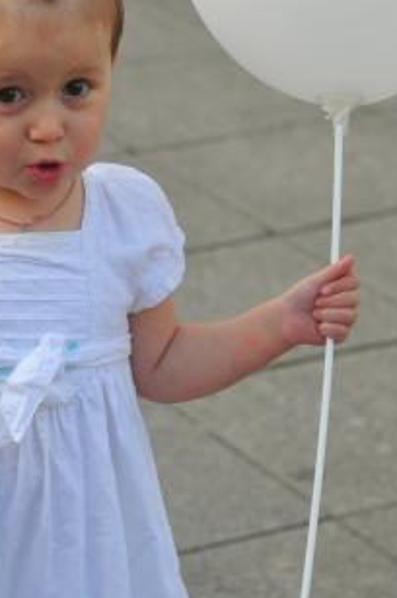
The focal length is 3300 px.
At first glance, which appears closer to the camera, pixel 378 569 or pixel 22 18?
pixel 22 18

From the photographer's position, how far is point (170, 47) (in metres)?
9.06

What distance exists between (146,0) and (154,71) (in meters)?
0.81

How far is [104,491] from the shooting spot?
3855 mm

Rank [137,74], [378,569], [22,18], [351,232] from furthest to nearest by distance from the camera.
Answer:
[137,74]
[351,232]
[378,569]
[22,18]

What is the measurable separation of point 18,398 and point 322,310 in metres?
0.41

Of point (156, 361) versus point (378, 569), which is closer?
point (156, 361)

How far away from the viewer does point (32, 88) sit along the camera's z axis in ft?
12.2

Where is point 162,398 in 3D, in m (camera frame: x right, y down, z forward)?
(-0.04, 0.12, 4.06)

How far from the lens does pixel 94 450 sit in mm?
3853

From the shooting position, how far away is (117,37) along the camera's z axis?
3897 mm

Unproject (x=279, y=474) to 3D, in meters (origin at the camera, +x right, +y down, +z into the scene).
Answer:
(0.14, 0.31, 5.89)

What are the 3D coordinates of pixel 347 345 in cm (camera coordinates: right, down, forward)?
(30, 9, 658)

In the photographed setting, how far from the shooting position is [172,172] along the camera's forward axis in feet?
25.6

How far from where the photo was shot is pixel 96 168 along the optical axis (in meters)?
4.11

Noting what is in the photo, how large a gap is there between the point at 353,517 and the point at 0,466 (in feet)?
6.43

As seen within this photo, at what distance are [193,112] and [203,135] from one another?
227mm

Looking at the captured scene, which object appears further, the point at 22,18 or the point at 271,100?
the point at 271,100

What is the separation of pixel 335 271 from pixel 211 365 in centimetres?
20

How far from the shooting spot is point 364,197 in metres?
7.61

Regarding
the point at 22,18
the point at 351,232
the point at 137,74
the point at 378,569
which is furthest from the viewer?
the point at 137,74

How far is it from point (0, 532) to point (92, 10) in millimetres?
613

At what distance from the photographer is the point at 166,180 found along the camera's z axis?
25.4 feet
